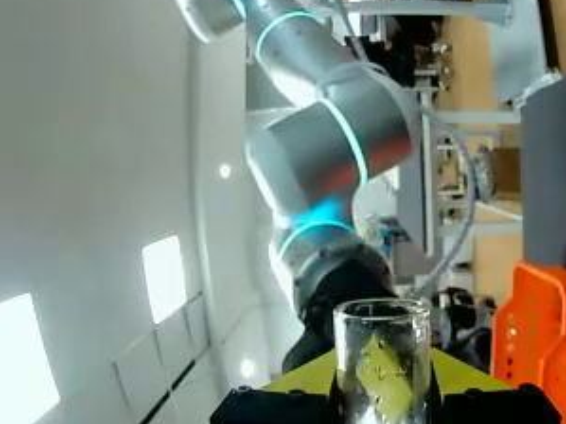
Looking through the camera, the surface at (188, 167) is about 3.81 m away.
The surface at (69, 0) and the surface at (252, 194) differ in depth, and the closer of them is the surface at (69, 0).
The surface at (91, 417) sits 1.98 m from the camera.
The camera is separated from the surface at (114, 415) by 2.20 m.
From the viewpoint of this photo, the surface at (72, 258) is 2.10 m away.
